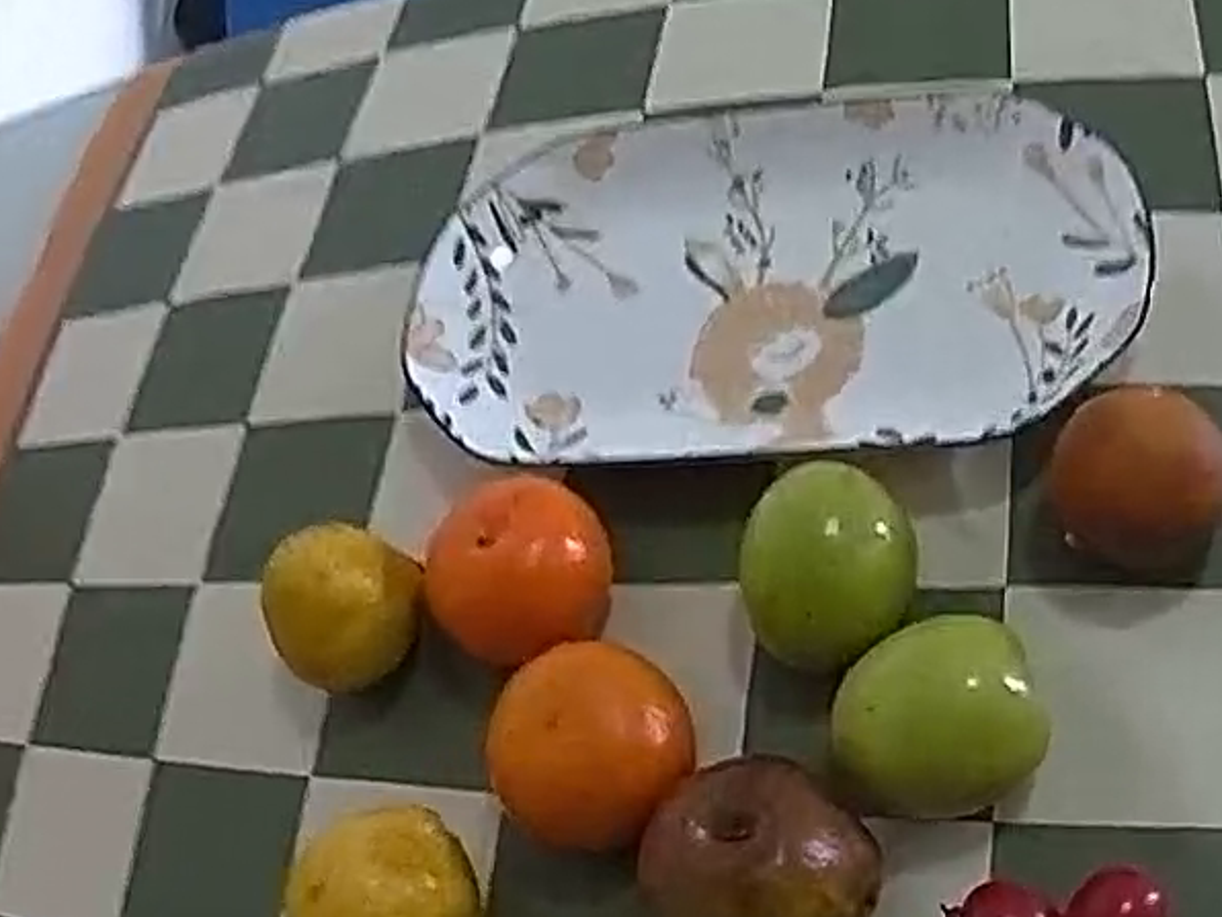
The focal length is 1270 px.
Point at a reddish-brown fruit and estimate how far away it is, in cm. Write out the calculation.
Pixel: (1138, 476)
Edges: (1087, 566), (1190, 399)
Span in pixels = sqrt((1190 - 1087)^2 + (566 - 399)^2) = 196 px
Actual span ≈ 5.8 cm
Depth = focal length * actual span / span in pixels = 1270 * 5.8 / 196 = 37.6 cm
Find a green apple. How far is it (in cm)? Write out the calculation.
Pixel: (827, 563)
Edges: (748, 621), (902, 505)
Span in pixels = sqrt((902 - 748)^2 + (621 - 505)^2) = 193 px
Actual span ≈ 5.6 cm
Depth = focal length * actual span / span in pixels = 1270 * 5.6 / 193 = 36.8 cm
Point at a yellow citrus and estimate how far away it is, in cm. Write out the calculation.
Pixel: (339, 604)
Edges: (341, 522), (341, 696)
Span in pixels = 696 - 522 = 174 px
Actual span ≈ 5.9 cm
Depth = focal length * actual span / span in pixels = 1270 * 5.9 / 174 = 43.1 cm
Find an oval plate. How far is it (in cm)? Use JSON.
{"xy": [786, 282], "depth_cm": 45.4}
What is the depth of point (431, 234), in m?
0.527
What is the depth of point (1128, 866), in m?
0.348
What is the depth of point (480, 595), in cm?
39.2
